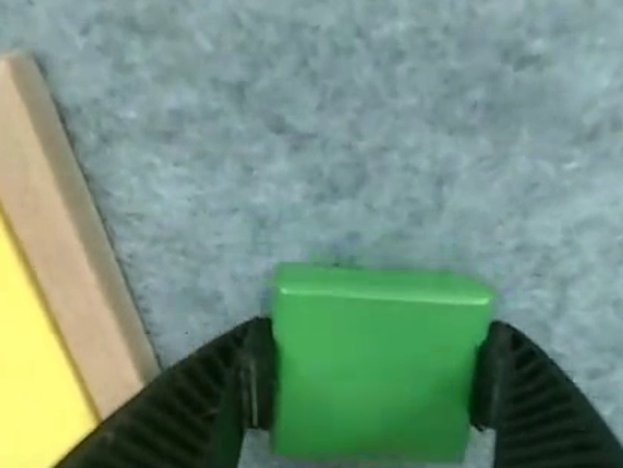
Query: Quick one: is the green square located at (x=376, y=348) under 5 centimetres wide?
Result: Yep.
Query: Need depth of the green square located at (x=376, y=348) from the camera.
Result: Close to 11.1 centimetres.
